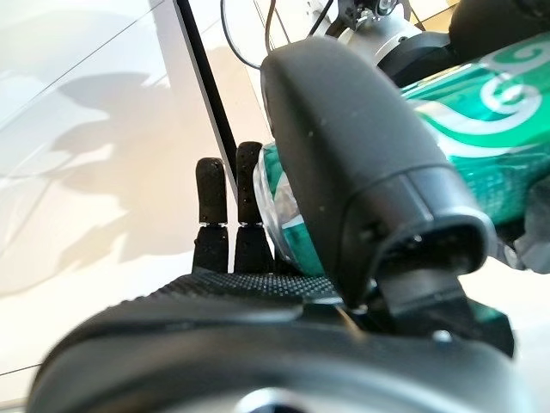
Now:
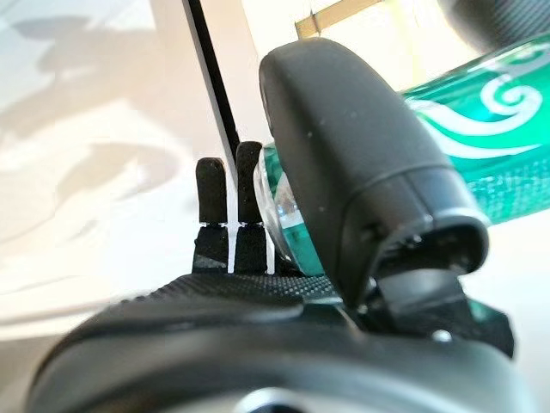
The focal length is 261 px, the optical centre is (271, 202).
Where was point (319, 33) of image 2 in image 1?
hidden
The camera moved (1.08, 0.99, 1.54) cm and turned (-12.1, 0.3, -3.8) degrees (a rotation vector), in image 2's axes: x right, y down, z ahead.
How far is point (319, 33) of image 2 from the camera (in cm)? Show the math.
Same point in image 1: hidden, so can't triangulate
Depth by eye ~ 25.4 cm
